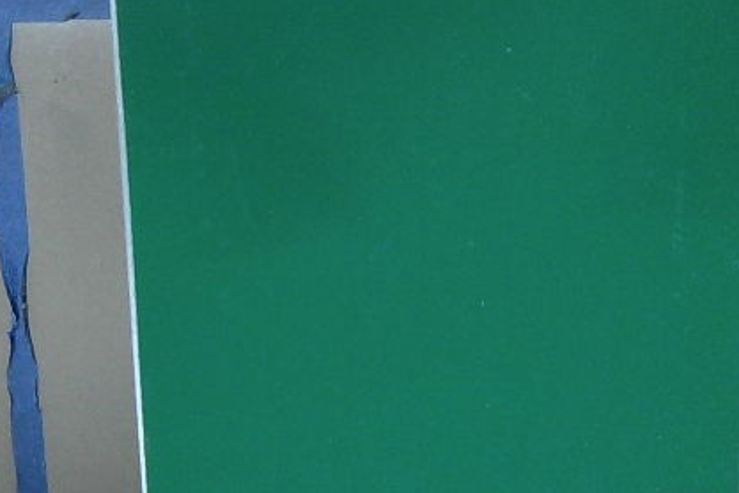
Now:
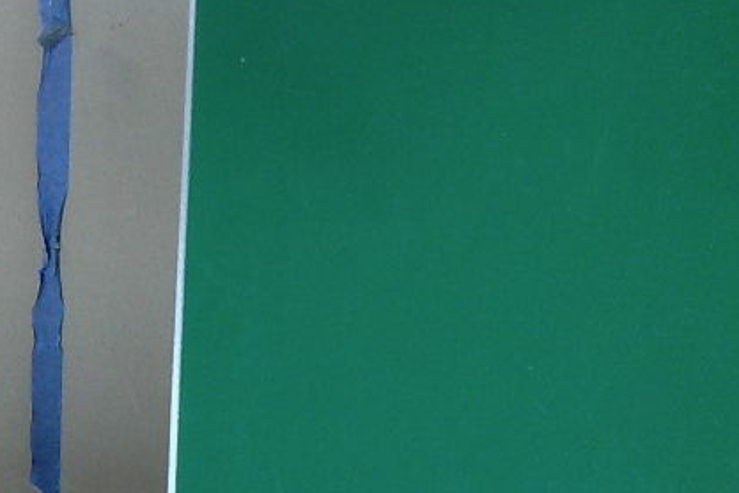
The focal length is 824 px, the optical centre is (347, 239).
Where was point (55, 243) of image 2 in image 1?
[22, 304]
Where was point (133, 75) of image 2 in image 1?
[82, 127]
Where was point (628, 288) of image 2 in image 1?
[594, 297]
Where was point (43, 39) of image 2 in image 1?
out of view
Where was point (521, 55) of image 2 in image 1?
[456, 72]
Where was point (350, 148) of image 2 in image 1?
[290, 183]
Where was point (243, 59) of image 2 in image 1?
[171, 105]
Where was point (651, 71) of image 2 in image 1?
[591, 74]
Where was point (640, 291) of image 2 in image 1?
[607, 299]
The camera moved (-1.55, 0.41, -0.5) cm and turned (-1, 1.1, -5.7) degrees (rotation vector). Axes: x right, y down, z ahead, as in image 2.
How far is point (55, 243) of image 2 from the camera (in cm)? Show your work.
Same point in image 1: (22, 304)
Lens distortion: small
Without the rotation = (22, 304) rotated by (1, -1.1, 5.7) degrees = (0, 256)
Shift in x = 0 − 55 = -55 px
Pixels from centre = 0 − 347 = -347 px
Depth = (focal length × move right − pixels from centre × move ahead) / shift = (824 × (-1.55) − (-347) × (-0.5)) / (-55) = (-1277.2 − 173.5) / (-55) = -1450.7 / (-55) = 26.4 cm
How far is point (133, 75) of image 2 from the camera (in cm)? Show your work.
Same point in image 1: (82, 127)
Lens distortion: small
Without the rotation = (82, 127) rotated by (1, -1.1, 5.7) degrees = (77, 85)
Shift in x = 77 − 133 = -56 px
Pixels from centre = 77 − 347 = -270 px
Depth = (focal length × move right − pixels from centre × move ahead) / shift = (824 × (-1.55) − (-270) × (-0.5)) / (-56) = (-1277.2 − 135) / (-56) = -1412.2 / (-56) = 25.2 cm
